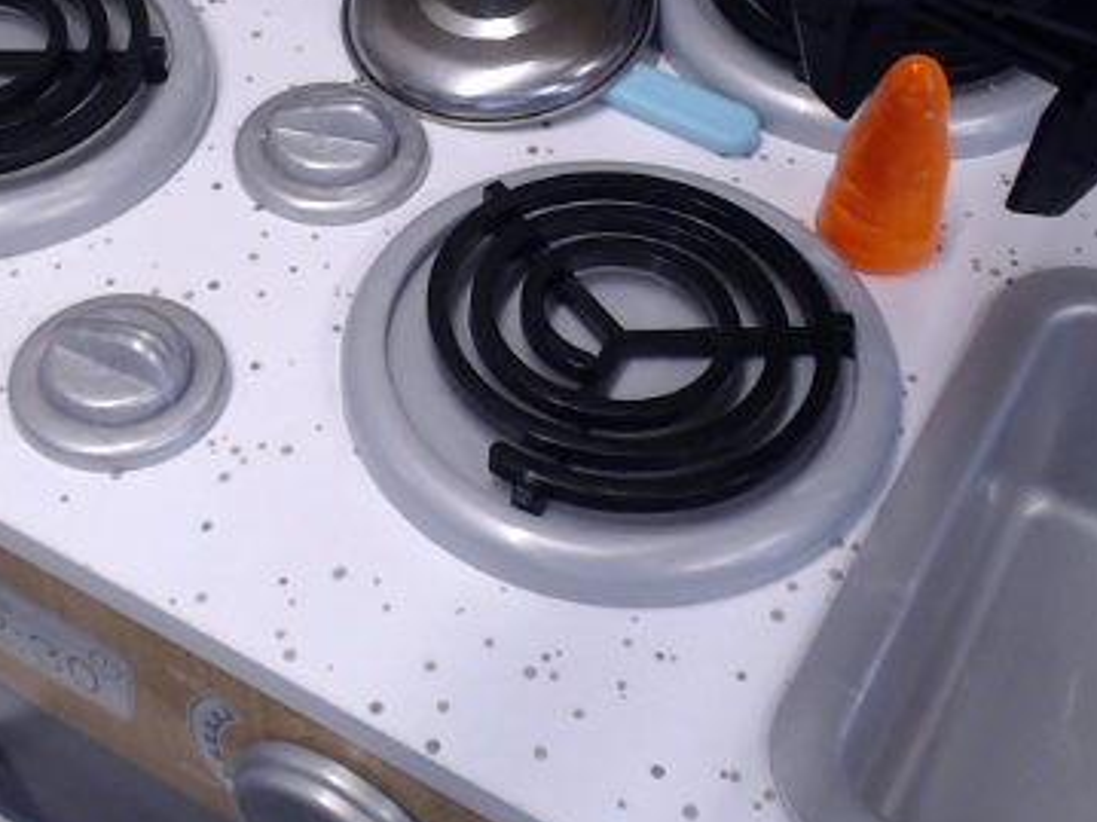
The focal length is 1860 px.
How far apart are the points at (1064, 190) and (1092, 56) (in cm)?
3.3
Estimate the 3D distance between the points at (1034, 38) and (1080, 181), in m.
0.03
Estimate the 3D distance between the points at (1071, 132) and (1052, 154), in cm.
1.1
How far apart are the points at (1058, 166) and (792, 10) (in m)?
0.07
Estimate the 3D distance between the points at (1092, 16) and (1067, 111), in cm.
2.2
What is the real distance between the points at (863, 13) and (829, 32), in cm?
1.7
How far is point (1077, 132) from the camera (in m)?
0.37
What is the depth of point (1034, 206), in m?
0.41
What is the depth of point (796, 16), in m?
0.41
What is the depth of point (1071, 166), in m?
0.39
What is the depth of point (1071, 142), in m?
0.38
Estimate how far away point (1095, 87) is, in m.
0.37
